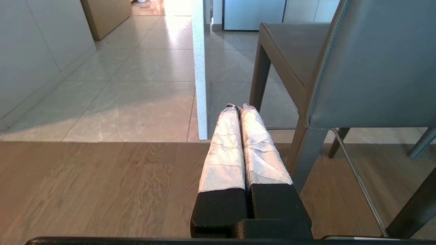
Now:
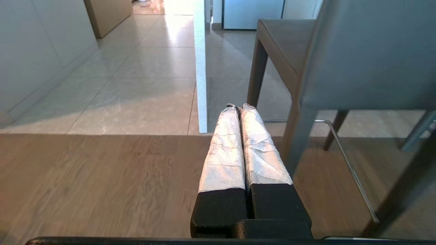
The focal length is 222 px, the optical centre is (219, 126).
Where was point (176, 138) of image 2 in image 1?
[175, 145]
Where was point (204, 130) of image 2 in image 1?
[204, 137]
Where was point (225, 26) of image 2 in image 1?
[226, 27]
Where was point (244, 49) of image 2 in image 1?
[245, 51]
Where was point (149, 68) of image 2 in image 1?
[147, 71]
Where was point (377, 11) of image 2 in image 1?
[402, 21]
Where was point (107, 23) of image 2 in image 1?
[106, 24]
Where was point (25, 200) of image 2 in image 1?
[17, 213]
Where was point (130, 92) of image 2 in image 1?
[128, 96]
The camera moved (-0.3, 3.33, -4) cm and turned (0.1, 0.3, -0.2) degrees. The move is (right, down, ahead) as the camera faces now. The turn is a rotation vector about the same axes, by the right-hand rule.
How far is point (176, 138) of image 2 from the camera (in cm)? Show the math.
In image 1: (175, 145)
Lens distortion: small
With the camera's turn undone = (175, 145) rotated by (-0.1, -0.3, 0.2) degrees = (174, 145)
Parallax in y = 145 - 138 = 7 px, too small to triangulate
Estimated depth ≈ 110.1 cm
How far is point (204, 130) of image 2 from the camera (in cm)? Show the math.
In image 1: (204, 137)
Lens distortion: small
With the camera's turn undone = (204, 137) rotated by (-0.1, -0.3, 0.2) degrees = (203, 137)
Parallax in y = 137 - 130 = 7 px, too small to triangulate
Estimated depth ≈ 112.4 cm
